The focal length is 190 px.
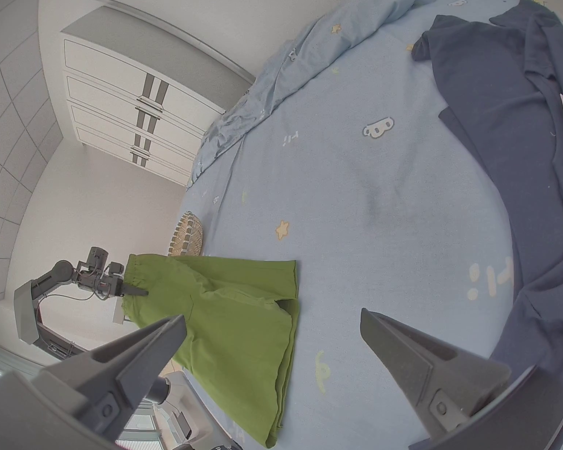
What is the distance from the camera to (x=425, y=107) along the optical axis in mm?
204

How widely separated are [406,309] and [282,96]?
2.136 feet

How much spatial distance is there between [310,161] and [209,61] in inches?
64.41

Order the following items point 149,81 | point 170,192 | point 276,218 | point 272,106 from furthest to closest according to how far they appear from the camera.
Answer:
1. point 170,192
2. point 149,81
3. point 272,106
4. point 276,218

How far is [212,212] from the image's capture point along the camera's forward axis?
0.682 m

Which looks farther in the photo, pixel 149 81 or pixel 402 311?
pixel 149 81

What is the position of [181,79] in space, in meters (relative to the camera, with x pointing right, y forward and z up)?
(-0.692, 1.015, 1.032)

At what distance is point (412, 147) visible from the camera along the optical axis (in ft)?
0.690

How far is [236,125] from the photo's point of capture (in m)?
0.750

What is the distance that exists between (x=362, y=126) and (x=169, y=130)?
1.787 m

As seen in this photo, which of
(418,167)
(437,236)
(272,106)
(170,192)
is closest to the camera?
(437,236)

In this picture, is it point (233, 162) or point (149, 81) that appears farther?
point (149, 81)

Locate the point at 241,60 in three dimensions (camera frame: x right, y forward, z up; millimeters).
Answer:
(-317, 1270, 1404)

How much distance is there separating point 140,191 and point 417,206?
10.927 ft

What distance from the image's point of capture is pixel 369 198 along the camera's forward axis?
0.239m

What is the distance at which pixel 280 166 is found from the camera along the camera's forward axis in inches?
16.99

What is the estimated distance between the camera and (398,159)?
222 millimetres

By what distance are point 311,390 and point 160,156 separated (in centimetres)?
239.7

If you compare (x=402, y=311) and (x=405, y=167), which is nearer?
(x=402, y=311)

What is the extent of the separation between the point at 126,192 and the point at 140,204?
30.2cm

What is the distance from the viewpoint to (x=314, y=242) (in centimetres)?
28.4

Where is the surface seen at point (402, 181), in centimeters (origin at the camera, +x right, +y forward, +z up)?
(15.2, 21.0, 5.4)

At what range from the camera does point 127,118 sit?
1.274m
